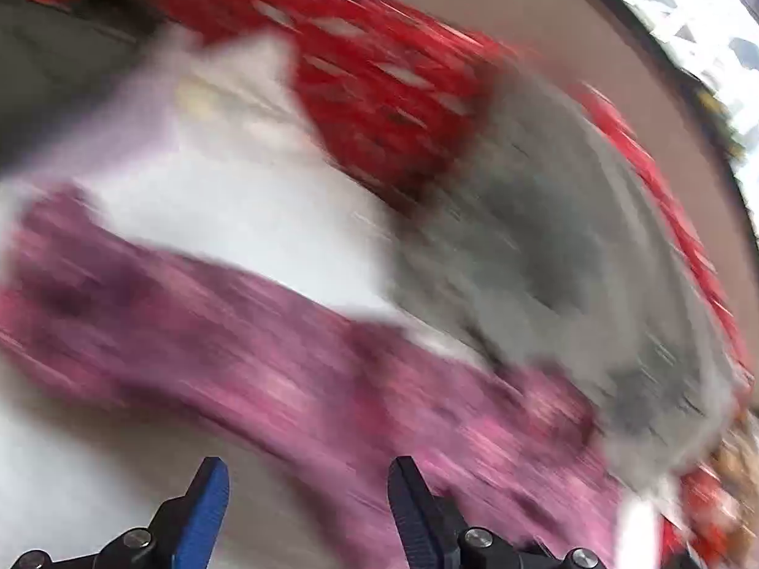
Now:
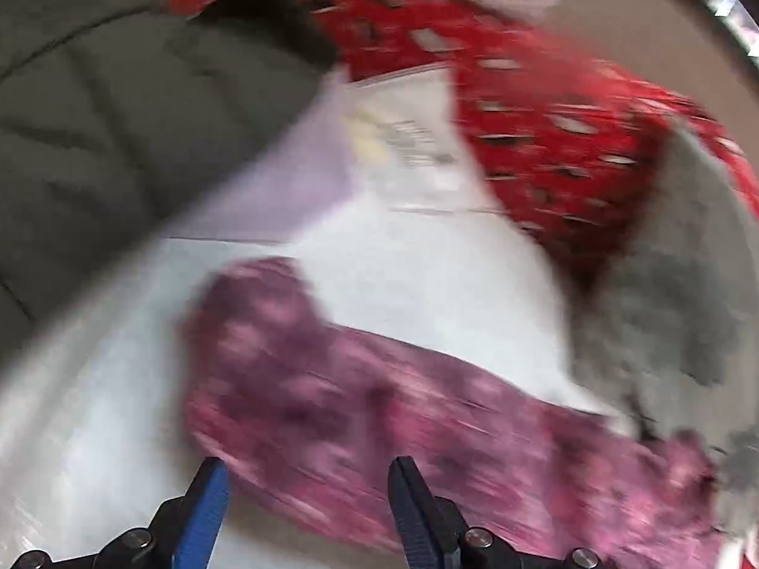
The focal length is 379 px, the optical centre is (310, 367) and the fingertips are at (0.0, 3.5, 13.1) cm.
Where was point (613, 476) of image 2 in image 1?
[437, 392]
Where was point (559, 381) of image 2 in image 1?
[372, 302]
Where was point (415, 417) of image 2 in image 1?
[168, 307]
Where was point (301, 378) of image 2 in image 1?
[73, 275]
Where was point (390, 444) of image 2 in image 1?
[141, 328]
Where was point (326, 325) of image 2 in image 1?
[101, 233]
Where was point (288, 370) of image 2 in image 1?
[65, 269]
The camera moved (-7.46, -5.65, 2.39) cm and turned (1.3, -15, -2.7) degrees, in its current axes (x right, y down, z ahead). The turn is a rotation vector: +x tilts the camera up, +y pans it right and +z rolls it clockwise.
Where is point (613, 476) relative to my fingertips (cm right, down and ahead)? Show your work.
Same point in image 1: (437, 392)
Lens distortion: too large to triangulate
Depth by eye ≈ 22.4 cm
Right of the camera ≈ 24.5 cm
Down from the camera ≈ 8.8 cm
From the fingertips = (right, down, depth) - fingertips = (24.5, 8.8, 22.4) - (0.0, 3.5, 13.1) = (24.5, 5.3, 9.3) cm
If I closed now, would that point be between the fingertips? no
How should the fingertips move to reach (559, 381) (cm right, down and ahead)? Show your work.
Same point in image 1: (372, 302)
Lens distortion: too large to triangulate
Depth by eye ≈ 26.6 cm
Right of the camera ≈ 20.8 cm
Down from the camera ≈ 1.2 cm
From the fingertips = (right, down, depth) - fingertips = (20.8, 1.2, 26.6) - (0.0, 3.5, 13.1) = (20.8, -2.3, 13.5) cm
If I closed now, would that point be between the fingertips? no
